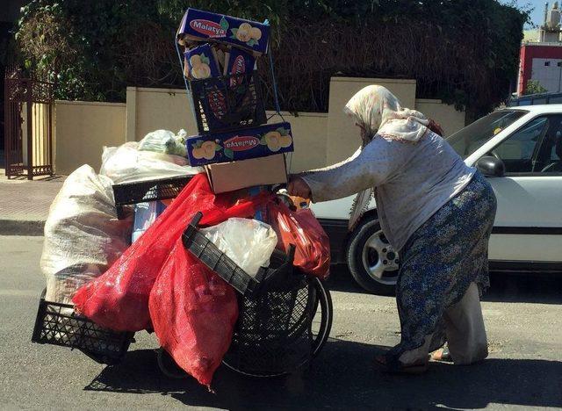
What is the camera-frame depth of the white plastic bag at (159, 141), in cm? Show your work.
Edge pixels: (138, 145), (186, 144)
True size parallel to the image plane ≈ 28.6 cm
Apparent size = √((186 − 138)² + (145 − 144)²) = 48 px
Focal length ≈ 770 px
Distance from the camera = focal length × true size / apparent size = 770 × 28.6 / 48 = 458.8 cm
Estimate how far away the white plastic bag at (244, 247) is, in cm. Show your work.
Edge pixels: (201, 228), (256, 274)
True size parallel to the image plane ≈ 35.6 cm
Apparent size = √((256 − 201)² + (274 − 228)²) = 72 px
Distance from the camera = focal length × true size / apparent size = 770 × 35.6 / 72 = 380.7 cm
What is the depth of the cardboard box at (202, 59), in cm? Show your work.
Edge pixels: (184, 66), (219, 66)
True size parallel to the image plane ≈ 17.6 cm
Apparent size = 219 − 184 = 35 px
Distance from the camera = focal length × true size / apparent size = 770 × 17.6 / 35 = 387.2 cm
